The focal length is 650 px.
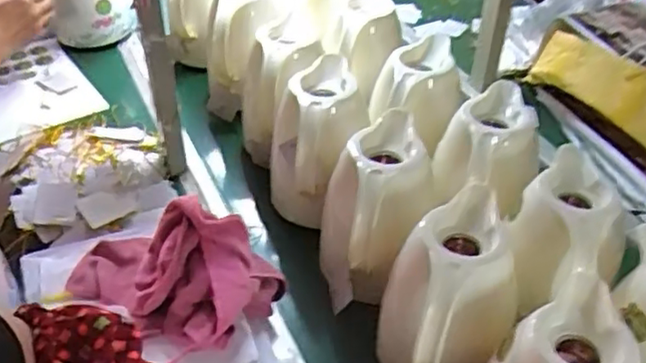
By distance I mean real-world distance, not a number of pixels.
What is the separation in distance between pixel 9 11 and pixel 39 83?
0.12m

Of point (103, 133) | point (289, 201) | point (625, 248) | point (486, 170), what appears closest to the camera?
point (625, 248)

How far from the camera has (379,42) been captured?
945mm

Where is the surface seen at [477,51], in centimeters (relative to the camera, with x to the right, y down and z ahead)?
(26.9, -22.7, 113.6)

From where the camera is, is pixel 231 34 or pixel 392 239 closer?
pixel 392 239

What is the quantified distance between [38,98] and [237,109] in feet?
1.09

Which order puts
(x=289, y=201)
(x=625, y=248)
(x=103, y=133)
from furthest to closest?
1. (x=103, y=133)
2. (x=289, y=201)
3. (x=625, y=248)

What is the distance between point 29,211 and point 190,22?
36.4cm

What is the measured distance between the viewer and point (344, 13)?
0.90m

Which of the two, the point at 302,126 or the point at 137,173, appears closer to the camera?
the point at 302,126

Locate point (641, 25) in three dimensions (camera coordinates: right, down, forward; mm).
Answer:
(499, -244, 1013)

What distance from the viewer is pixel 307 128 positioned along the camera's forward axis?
811 mm

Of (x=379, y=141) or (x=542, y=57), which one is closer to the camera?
(x=379, y=141)

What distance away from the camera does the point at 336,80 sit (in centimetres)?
84.5

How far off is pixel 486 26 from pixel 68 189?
2.365 feet

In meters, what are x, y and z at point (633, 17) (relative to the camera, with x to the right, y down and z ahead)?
(0.490, -0.259, 1.023)

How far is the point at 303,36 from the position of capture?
0.89 meters

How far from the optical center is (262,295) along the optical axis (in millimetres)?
668

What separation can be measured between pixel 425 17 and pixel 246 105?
490 mm

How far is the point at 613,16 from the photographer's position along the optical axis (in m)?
1.03

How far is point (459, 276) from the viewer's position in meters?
0.61

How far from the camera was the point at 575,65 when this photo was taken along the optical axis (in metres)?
0.98

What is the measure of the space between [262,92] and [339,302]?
1.053 ft
